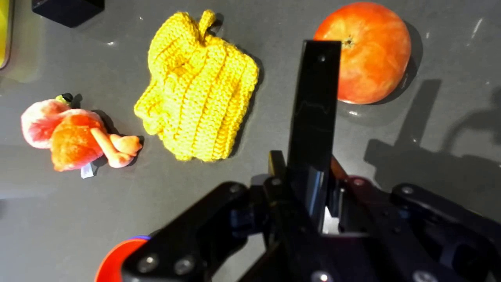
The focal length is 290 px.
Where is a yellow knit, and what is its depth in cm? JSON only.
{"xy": [190, 107], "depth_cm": 34.6}
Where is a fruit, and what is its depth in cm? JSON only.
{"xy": [364, 24], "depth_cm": 22.9}
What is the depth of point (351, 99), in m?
0.262
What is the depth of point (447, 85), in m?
0.270
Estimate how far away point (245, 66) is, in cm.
34.7
